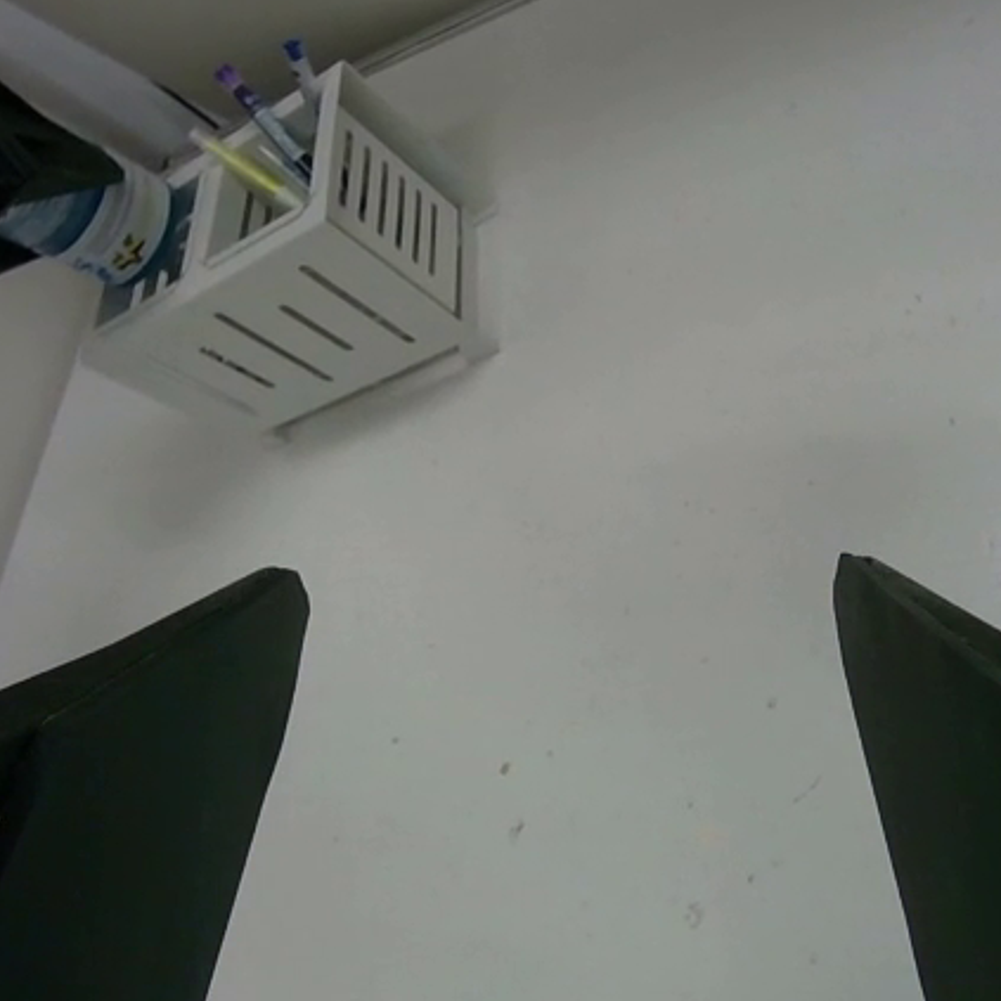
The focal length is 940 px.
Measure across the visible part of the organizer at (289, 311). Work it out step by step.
Real span: about 22.0 cm
Edge pixels: (137, 390), (463, 176)
Span in pixels = sqrt((463 - 137)^2 + (390 - 176)^2) = 390 px
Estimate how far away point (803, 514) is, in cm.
38.1
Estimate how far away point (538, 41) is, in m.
0.610
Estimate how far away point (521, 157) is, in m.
0.570
